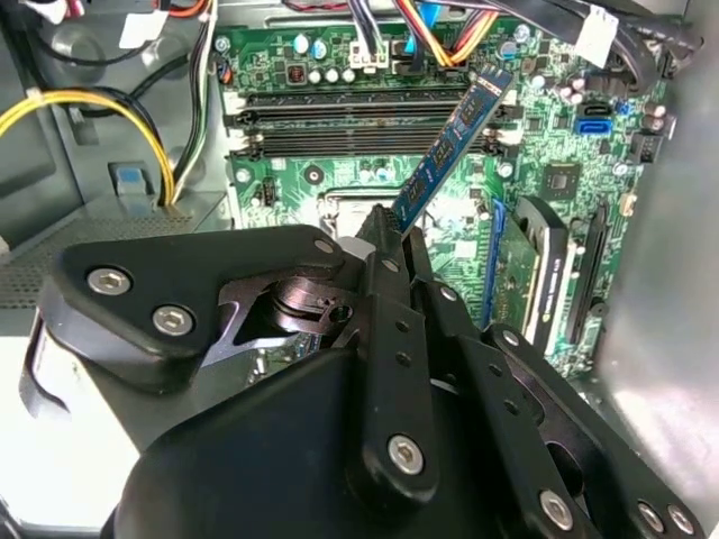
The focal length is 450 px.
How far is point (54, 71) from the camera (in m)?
0.26
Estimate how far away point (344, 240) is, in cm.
13.9
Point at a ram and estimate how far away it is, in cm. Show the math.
Position in the image: (455, 138)
Edge pixels: (398, 223), (501, 69)
Apparent size = √((501 - 398)² + (223 - 69)²) = 185 px
Physical size ≈ 6.1 cm
Distance = focal length × physical size / apparent size = 450 × 6.1 / 185 = 14.8 cm
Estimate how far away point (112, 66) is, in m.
0.25
